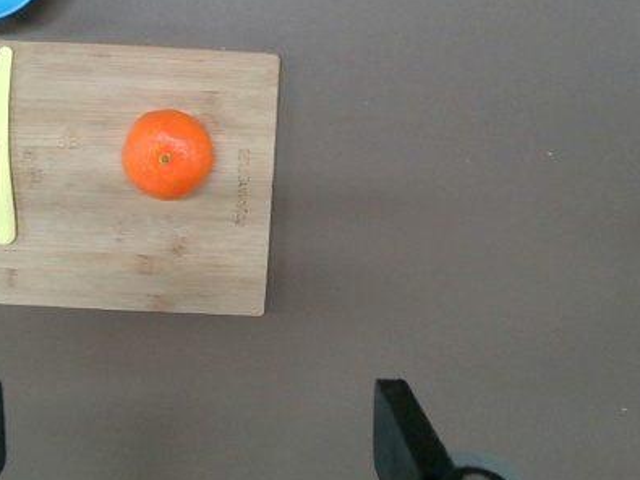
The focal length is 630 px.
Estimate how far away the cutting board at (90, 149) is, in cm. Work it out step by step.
Physical size ≈ 23.7 cm
Endpoints: (82, 307), (96, 44)
Apparent size = √((96 − 82)² + (307 − 44)²) = 263 px
Distance = focal length × physical size / apparent size = 630 × 23.7 / 263 = 56.8 cm
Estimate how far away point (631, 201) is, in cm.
57.6
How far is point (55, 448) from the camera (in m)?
0.61
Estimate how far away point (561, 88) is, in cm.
55.9
